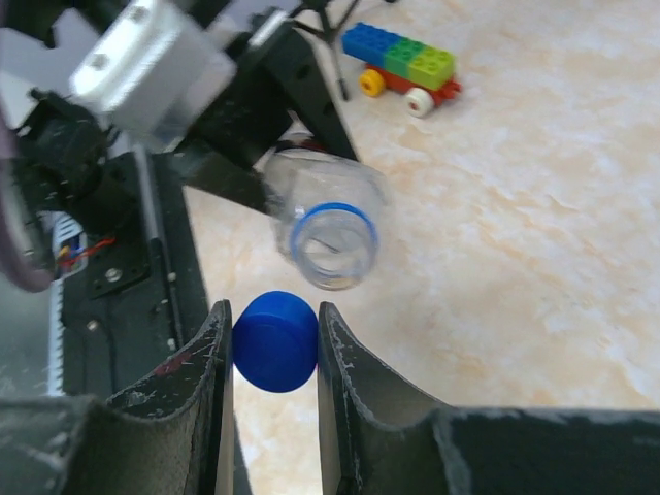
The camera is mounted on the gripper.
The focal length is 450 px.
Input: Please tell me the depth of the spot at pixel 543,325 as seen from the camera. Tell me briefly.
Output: Roughly 0.329 m.
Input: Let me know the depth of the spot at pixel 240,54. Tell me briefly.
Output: Somewhere near 0.191 m.
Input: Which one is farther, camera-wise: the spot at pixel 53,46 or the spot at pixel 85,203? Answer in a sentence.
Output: The spot at pixel 85,203 is the farther one.
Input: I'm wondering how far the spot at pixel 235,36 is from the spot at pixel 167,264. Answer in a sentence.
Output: That's roughly 0.309 m.
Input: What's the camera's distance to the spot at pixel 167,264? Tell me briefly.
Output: Around 0.447 m.
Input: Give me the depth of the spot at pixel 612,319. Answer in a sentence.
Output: It's 0.321 m away.
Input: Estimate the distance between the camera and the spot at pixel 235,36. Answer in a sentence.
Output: It's roughly 0.187 m from the lens.
